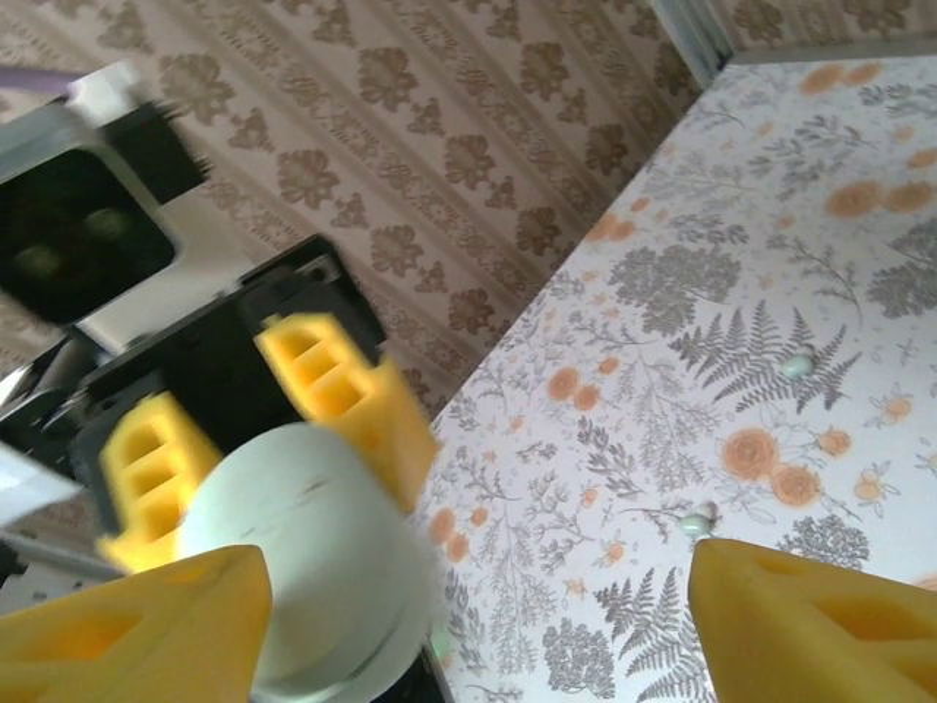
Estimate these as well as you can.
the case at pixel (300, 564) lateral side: Left.
